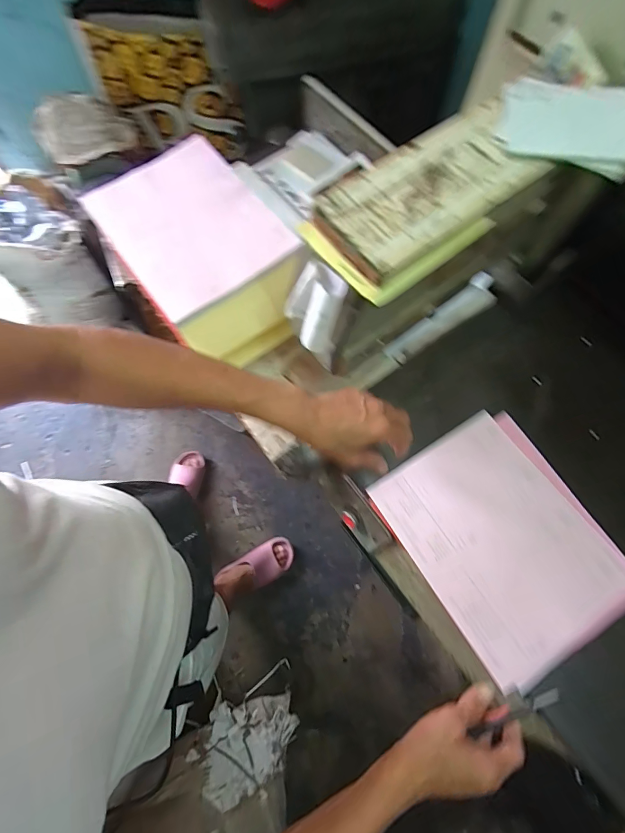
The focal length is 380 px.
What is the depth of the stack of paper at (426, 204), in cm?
36.9
